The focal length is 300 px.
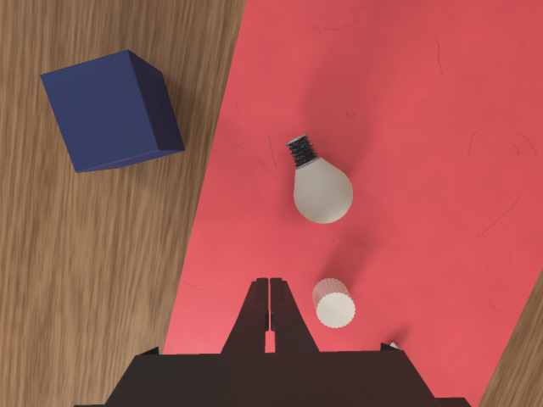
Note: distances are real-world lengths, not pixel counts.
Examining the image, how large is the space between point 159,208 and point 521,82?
0.207 m

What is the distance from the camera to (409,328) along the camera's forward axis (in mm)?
181

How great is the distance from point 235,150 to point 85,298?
131mm

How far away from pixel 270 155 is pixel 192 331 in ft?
0.385

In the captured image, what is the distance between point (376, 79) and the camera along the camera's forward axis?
0.514 feet

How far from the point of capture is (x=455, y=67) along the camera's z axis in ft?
0.508

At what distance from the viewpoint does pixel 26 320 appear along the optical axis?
18.8 centimetres

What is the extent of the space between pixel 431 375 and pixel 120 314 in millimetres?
198

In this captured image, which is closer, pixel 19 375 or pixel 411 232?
pixel 411 232

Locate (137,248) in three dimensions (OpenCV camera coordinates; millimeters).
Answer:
(-80, 27, 178)

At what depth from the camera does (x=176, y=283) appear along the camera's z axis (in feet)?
0.596

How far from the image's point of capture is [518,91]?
6.16 inches

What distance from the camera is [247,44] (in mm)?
155

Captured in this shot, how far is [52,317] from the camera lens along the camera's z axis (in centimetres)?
18.7

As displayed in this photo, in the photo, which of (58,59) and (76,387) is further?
(76,387)

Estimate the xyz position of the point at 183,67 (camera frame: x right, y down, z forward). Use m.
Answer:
(-0.047, -0.073, 0.160)
